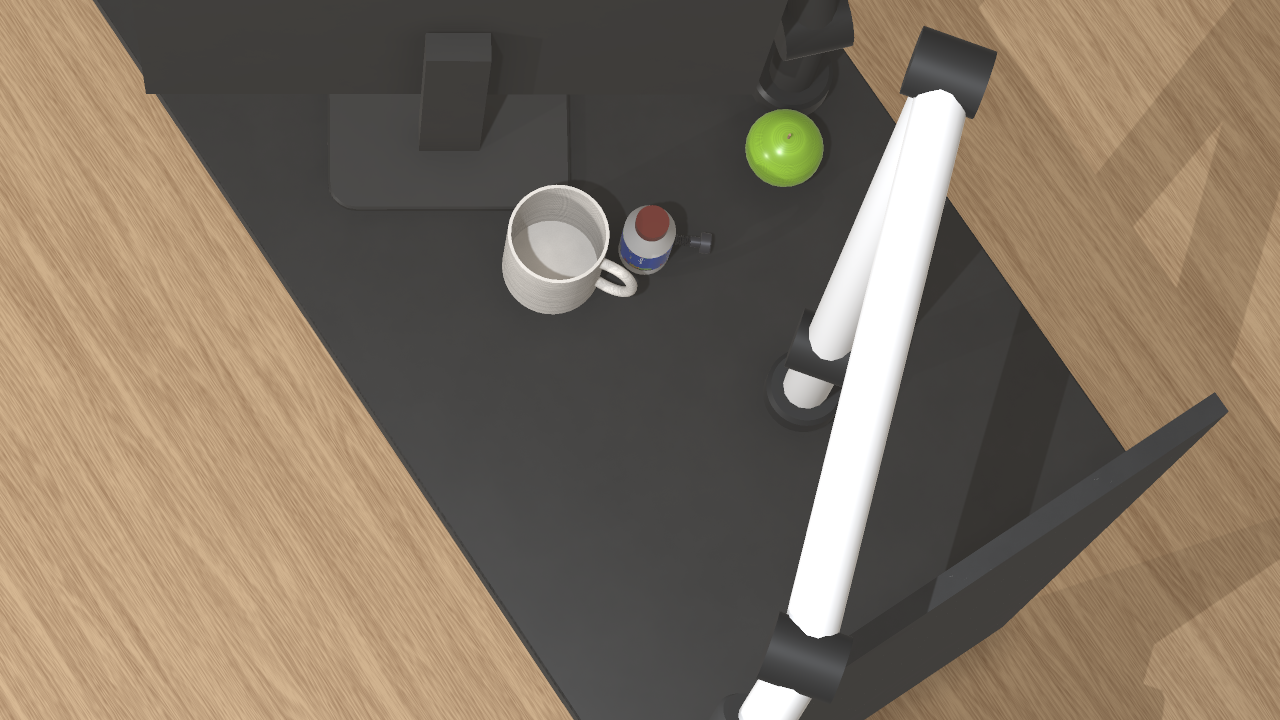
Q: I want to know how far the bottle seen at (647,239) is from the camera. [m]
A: Close to 3.45 m.
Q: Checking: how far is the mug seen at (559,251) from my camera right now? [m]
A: Roughly 3.53 m from the viewpoint.
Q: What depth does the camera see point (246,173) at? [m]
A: Approximately 3.53 m.
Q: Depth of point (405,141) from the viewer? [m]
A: Looks like 3.54 m.
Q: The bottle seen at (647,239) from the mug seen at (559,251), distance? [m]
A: I get 0.11 m.
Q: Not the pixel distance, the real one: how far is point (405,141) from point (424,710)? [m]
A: That's roughly 0.94 m.
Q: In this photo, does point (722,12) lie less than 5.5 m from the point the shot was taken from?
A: Yes
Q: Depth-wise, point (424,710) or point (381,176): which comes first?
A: The nearer one is point (381,176).
